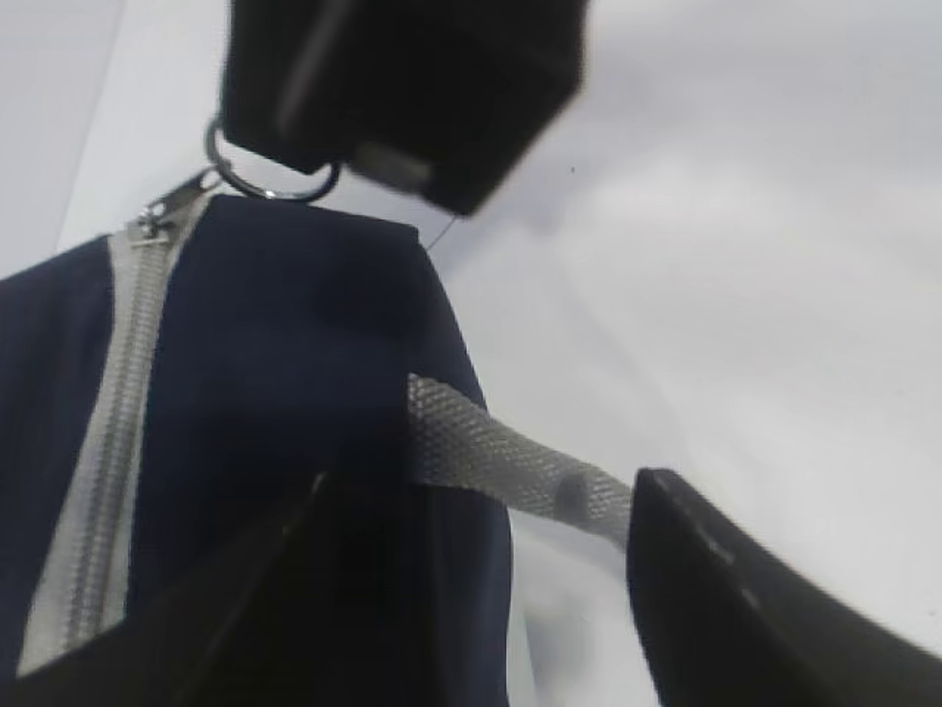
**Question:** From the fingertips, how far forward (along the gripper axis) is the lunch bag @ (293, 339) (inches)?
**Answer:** 1.0 in

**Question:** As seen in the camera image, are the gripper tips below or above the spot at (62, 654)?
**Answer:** above

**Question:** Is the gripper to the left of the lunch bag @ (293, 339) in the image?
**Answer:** no

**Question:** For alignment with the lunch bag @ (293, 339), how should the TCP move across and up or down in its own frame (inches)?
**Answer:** 1.4 in left and 1.0 in up

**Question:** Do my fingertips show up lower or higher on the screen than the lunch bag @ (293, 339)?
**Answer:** lower

